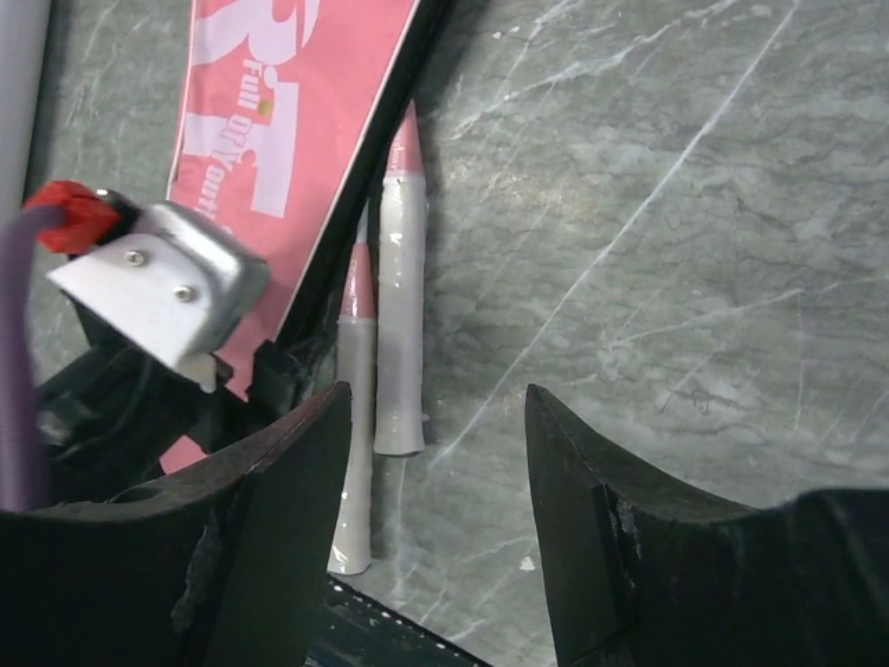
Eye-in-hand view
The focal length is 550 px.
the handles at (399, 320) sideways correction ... Left: 3 cm
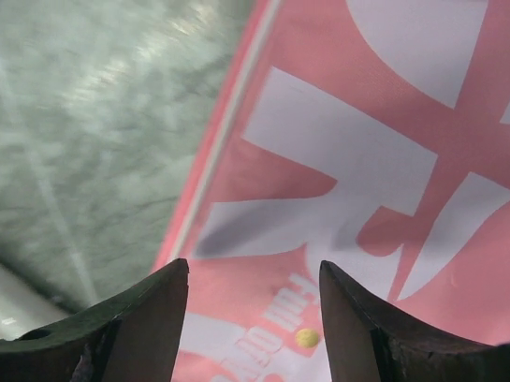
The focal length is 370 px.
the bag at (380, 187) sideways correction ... Right: 5 cm
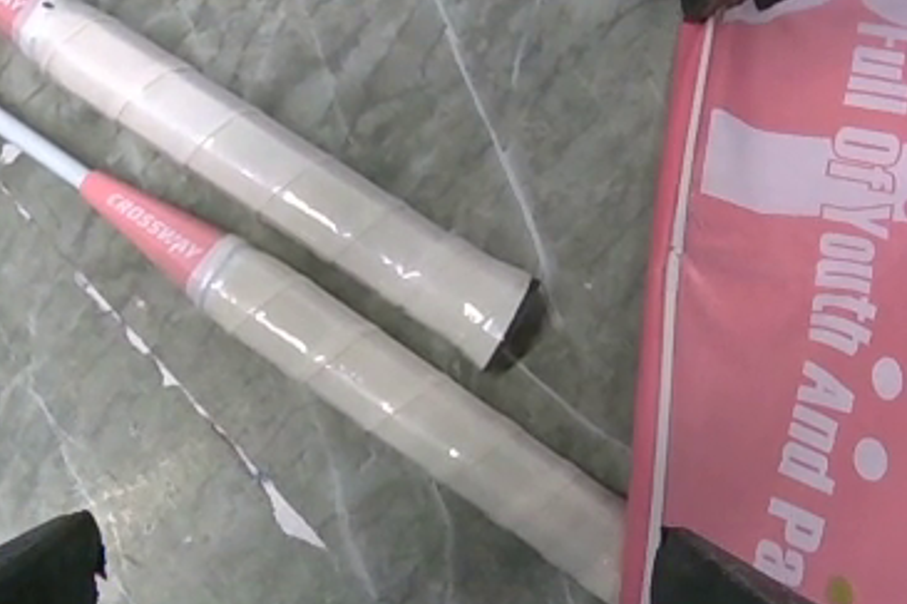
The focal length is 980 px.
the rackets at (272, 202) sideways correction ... Left: 4 cm
